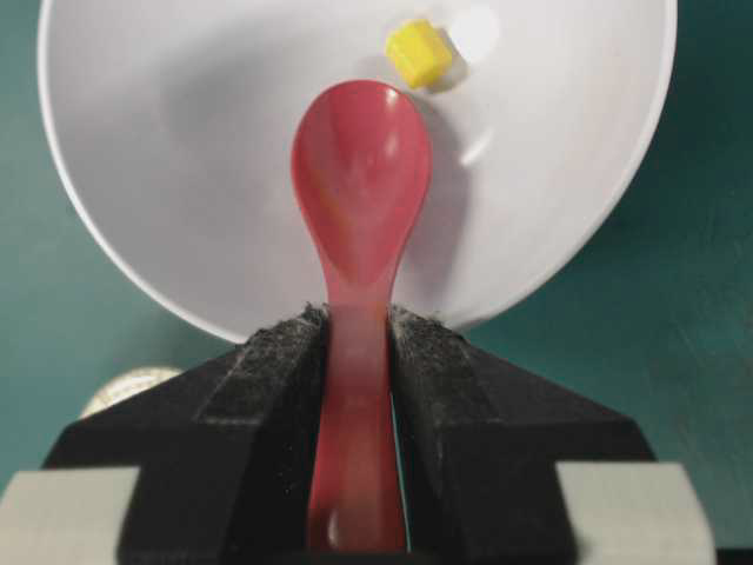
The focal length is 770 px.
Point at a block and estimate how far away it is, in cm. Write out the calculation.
Location: (420, 53)
Edge pixels: (400, 27), (438, 78)
Span in the image = sqrt((438 - 400)^2 + (78 - 27)^2) = 64 px
True span: about 1.7 cm
Depth = focal length * true span / span in the image = 770 * 1.7 / 64 = 20.5 cm
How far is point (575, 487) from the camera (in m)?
0.077
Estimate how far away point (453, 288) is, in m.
0.181
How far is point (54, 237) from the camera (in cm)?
27.0
